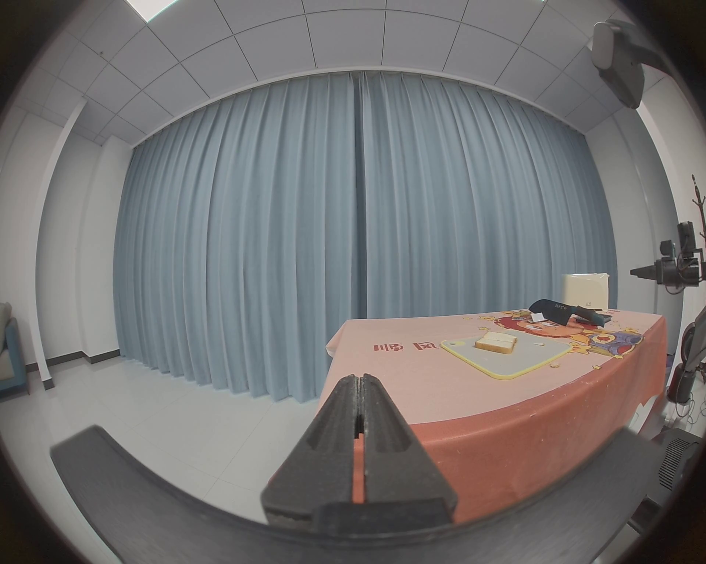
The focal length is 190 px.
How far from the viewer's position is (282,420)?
1.03 meters

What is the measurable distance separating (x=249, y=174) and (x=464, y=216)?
5.279 ft

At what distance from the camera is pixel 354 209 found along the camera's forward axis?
1.19 metres

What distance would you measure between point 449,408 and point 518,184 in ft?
6.00

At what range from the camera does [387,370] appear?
0.967ft

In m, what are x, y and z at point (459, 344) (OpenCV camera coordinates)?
(0.236, 0.141, 0.375)

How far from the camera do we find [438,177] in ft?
3.96

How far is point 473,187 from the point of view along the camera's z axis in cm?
116.8

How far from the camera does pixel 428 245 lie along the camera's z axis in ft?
3.86

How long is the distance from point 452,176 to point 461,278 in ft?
2.47

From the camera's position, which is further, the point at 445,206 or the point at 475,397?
the point at 445,206

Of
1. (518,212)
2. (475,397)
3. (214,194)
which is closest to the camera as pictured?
(475,397)

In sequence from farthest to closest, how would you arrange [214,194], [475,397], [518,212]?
[214,194] → [518,212] → [475,397]

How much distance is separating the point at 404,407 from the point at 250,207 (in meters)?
1.51

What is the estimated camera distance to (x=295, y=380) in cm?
124.8

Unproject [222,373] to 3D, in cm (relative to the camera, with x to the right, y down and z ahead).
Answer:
(-108.1, 77.6, 129.0)

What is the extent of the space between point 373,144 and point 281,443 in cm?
199.9

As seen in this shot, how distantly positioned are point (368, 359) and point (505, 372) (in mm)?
236

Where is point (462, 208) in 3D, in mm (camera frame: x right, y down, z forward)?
(778, -519, 1186)

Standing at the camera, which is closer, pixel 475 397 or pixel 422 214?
pixel 475 397

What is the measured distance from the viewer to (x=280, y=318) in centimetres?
127.5

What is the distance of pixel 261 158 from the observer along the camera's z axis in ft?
4.14

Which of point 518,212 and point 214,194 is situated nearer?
point 518,212
